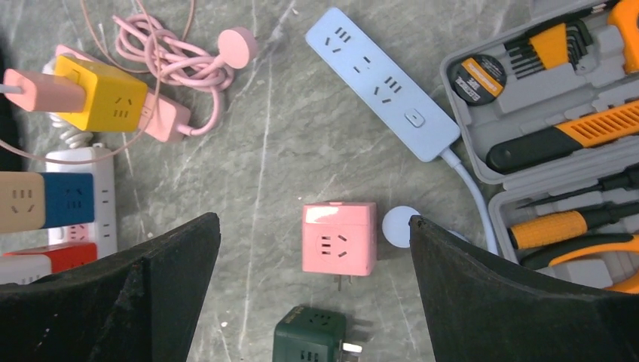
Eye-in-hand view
The pink cube adapter @ <338, 222> is positioned to the gripper's right.
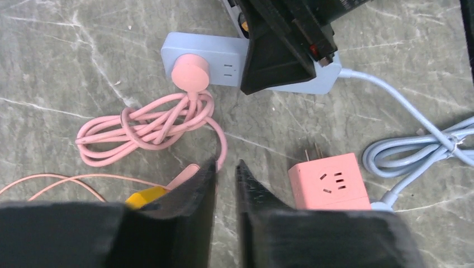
The red adapter is positioned to the gripper's right.
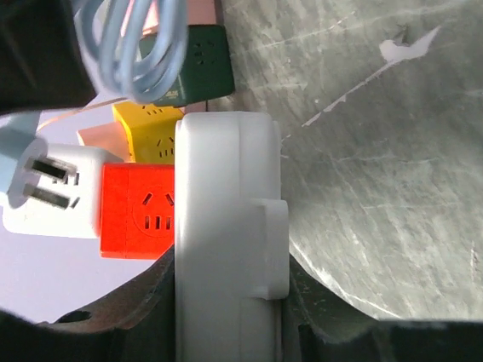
The red cube adapter @ <138, 183> is positioned to the gripper's left.
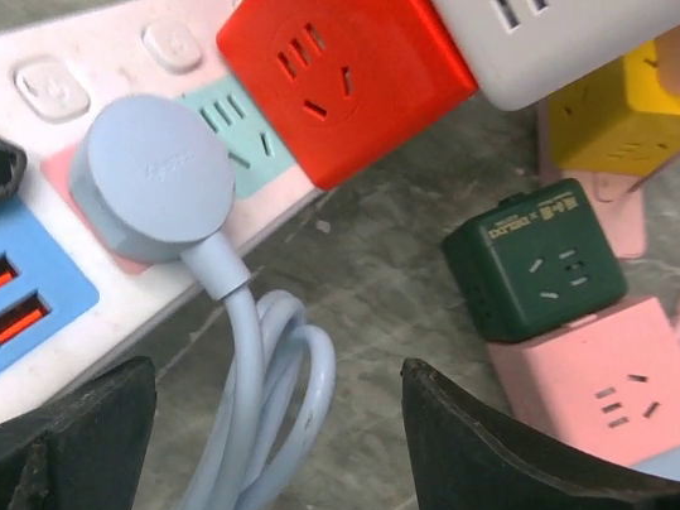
The plug @ <529, 255> is positioned to the gripper's right.
